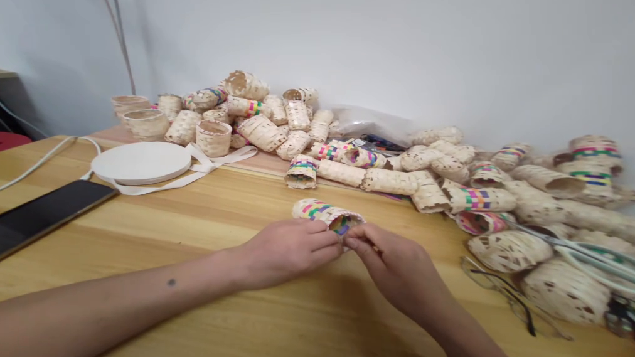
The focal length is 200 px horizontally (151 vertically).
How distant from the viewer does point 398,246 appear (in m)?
0.22

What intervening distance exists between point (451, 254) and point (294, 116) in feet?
1.69

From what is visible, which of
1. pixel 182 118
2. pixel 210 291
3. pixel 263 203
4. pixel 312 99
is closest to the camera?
pixel 210 291

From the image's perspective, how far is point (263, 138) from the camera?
0.46 meters

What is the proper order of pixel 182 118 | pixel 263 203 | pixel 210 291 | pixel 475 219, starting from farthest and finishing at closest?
pixel 475 219
pixel 182 118
pixel 263 203
pixel 210 291

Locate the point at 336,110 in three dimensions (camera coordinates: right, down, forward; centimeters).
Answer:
(6.3, -31.3, 66.7)

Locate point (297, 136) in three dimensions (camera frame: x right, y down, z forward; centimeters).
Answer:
(-5.4, -15.1, 52.0)

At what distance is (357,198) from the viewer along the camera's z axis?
1.502 feet

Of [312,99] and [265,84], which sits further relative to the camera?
[312,99]

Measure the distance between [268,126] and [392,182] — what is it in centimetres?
33.5

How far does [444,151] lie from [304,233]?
1.707ft

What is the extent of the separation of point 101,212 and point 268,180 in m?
0.28

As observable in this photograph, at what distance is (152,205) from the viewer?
0.32m

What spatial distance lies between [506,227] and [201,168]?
636 millimetres

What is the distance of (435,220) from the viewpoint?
47.0 cm

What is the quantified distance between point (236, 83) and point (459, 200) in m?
0.68

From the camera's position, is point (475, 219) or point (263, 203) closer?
point (263, 203)

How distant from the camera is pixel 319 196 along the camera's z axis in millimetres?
436

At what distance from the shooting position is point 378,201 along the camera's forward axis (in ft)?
1.54

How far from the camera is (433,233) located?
432 millimetres

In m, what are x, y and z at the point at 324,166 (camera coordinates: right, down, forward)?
(0.014, -0.037, 0.457)

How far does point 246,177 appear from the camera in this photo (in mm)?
425

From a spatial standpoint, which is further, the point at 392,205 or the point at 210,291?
the point at 392,205
